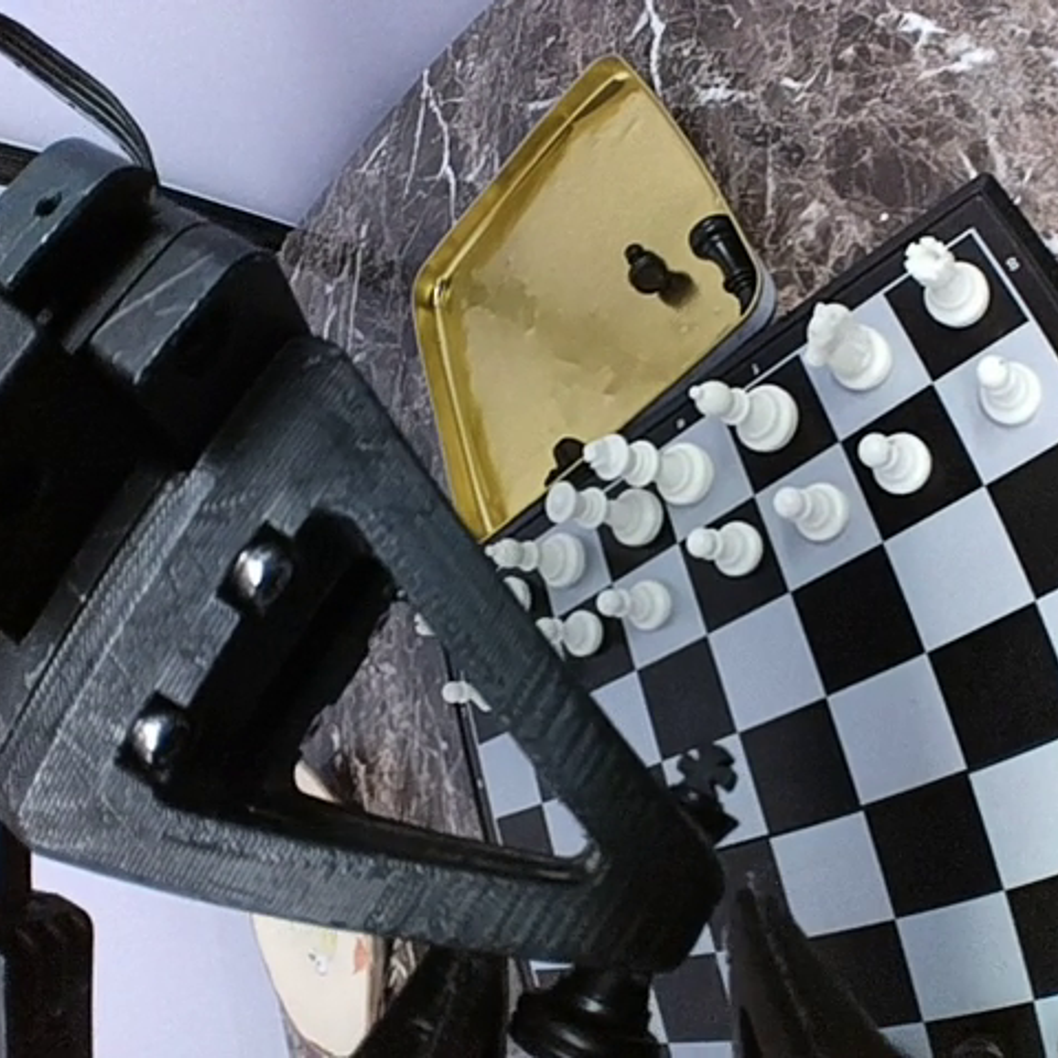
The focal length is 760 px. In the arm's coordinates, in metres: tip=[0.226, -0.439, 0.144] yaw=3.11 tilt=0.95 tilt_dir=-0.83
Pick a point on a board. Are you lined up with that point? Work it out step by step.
Board: pixel (995, 706)
Where the gripper would land if lowered straight down: (930, 805)
Error right in the picture ≈ 0.017 m
Error up in the picture ≈ 0.025 m
Picture right, in the arm's axes = (cos(yaw), sin(yaw)) = (cos(3.11), sin(3.11)) = (-1.000, 0.032)
Picture up, in the arm's axes = (-sin(yaw), cos(yaw)) = (-0.032, -1.000)
Move = error right × picture right + error up × picture up = 0.017 × (-1.000, 0.032) + 0.025 × (-0.032, -1.000) = (-0.018, -0.024) m
New position = tip + move = (0.226, -0.439) + (-0.018, -0.024) = (0.208, -0.463) m
Length of the move = √((-0.018)² + (-0.024)²) = 0.030 m
Lined up (within 0.02 m)? 0.030 ≥ 0.02, so no
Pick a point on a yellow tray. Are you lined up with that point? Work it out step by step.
Yellow tray: pixel (543, 351)
Where the gripper would land if lowered straight down: (930, 805)
Error right in the picture ≈ -0.161 m
Error up in the picture ≈ 0.178 m
Picture right, in the arm's axes = (cos(yaw), sin(yaw)) = (cos(3.11), sin(3.11)) = (-1.000, 0.032)
Picture up, in the arm's axes = (-sin(yaw), cos(yaw)) = (-0.032, -1.000)
Move = error right × picture right + error up × picture up = -0.161 × (-1.000, 0.032) + 0.178 × (-0.032, -1.000) = (0.155, -0.183) m
New position = tip + move = (0.226, -0.439) + (0.155, -0.183) = (0.381, -0.622) m
Length of the move = √(0.155² + (-0.183)²) = 0.240 m
Lined up (within 0.02 m)? 0.240 ≥ 0.02, so no
